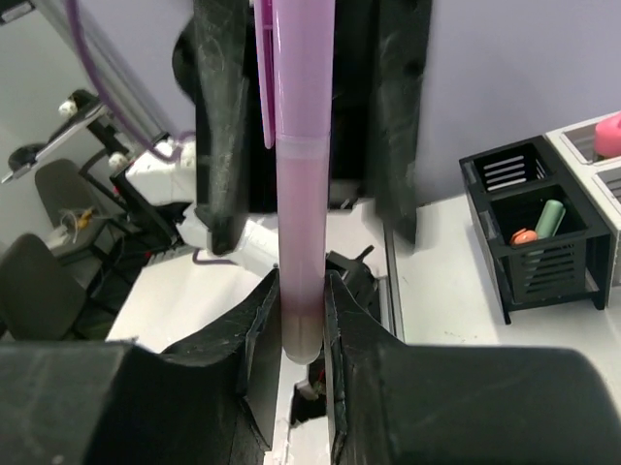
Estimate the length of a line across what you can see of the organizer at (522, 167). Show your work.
Actual size ≈ 20.9 cm
Edges: (514, 143), (566, 301)
Apparent size = √((566 - 514)² + (301 - 143)²) = 166 px
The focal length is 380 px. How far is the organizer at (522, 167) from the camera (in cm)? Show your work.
Distance = focal length · actual size / apparent size = 380 · 20.9 / 166 = 47.8 cm
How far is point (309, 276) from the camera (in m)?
0.115
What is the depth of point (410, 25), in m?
0.153
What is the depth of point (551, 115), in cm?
60.9
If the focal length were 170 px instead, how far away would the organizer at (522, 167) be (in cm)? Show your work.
Distance = focal length · actual size / apparent size = 170 · 20.9 / 166 = 21.4 cm
